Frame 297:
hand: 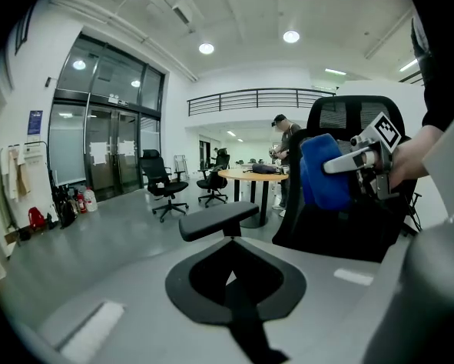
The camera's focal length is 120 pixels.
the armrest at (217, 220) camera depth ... 0.27 m
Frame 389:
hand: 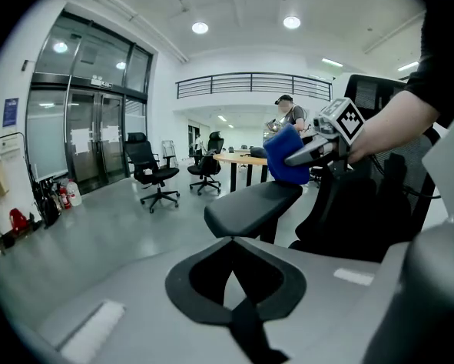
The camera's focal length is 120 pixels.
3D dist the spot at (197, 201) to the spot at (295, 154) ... 1.78 m
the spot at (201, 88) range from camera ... 3.80 m
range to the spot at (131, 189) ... 2.15 m
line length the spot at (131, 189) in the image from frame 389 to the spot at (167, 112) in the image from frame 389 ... 3.26 m
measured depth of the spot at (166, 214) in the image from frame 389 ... 1.45 m
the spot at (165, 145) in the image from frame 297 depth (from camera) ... 3.86 m
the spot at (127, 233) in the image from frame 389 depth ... 1.05 m
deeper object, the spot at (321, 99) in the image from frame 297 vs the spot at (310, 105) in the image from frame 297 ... The spot at (310, 105) in the image from frame 297
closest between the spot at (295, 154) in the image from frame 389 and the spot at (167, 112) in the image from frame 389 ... The spot at (295, 154) in the image from frame 389
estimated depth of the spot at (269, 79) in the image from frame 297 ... 3.45 m
